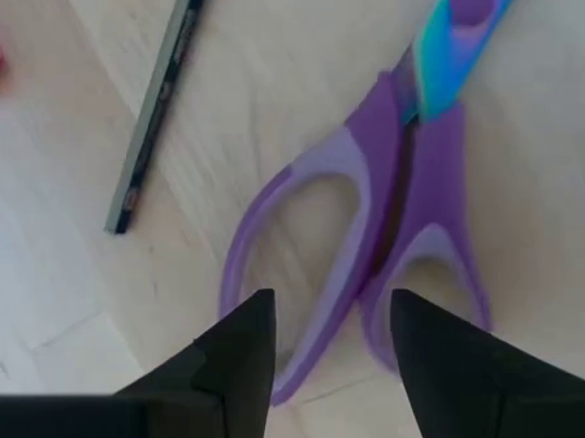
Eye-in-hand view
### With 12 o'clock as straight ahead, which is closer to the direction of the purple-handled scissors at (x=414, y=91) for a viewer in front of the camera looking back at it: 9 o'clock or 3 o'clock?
9 o'clock

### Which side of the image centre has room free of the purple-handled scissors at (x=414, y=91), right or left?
left

